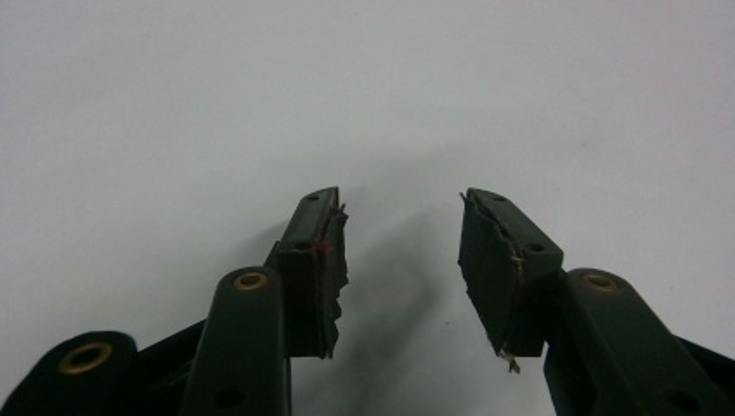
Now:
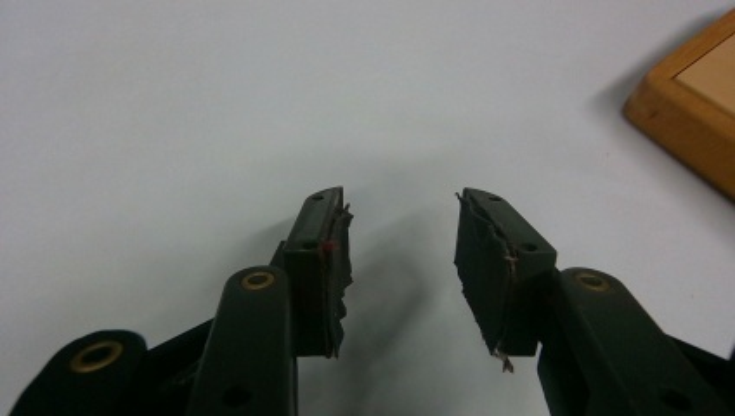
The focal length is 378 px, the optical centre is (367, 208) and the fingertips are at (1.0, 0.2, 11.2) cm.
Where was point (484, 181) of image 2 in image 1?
[488, 177]
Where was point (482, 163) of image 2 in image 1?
[485, 159]
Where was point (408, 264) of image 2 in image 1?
[414, 263]
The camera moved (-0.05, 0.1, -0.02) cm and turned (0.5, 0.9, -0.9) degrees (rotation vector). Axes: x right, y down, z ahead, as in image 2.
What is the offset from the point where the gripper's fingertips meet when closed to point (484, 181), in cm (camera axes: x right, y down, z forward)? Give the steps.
In image 1: (488, 177)
Lens distortion: small
Without the rotation = (488, 177) rotated by (-0.5, -0.9, 0.9) degrees = (482, 182)
Disparity in x = 482 − 484 = -2 px, too small to triangulate
Depth by eye ≈ 13.9 cm
Right of the camera = (x − centre x) × depth / focal length = (484 − 367) × 13.9 / 378 = 4.3 cm
Down from the camera = (y − centre y) × depth / focal length = (181 − 208) × 13.9 / 378 = -1.0 cm
From the fingertips = (right, down, depth) − fingertips = (4.3, -1.0, 13.9) − (1.0, 0.2, 11.2) = (3.3, -1.2, 2.7) cm
Would the fingertips close on that exact spot? no
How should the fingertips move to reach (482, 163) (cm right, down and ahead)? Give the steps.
In image 1: (485, 159)
Lens distortion: small
Without the rotation = (485, 159) rotated by (-0.5, -0.9, 0.9) degrees = (479, 164)
Disparity in x = 479 − 482 = -3 px, too small to triangulate
Depth by eye ≈ 14.3 cm
Right of the camera = (x − centre x) × depth / focal length = (482 − 367) × 14.3 / 378 = 4.4 cm
Down from the camera = (y − centre y) × depth / focal length = (163 − 208) × 14.3 / 378 = -1.7 cm
From the fingertips = (right, down, depth) − fingertips = (4.4, -1.7, 14.3) − (1.0, 0.2, 11.2) = (3.4, -1.9, 3.1) cm
Would the fingertips close on that exact spot? no
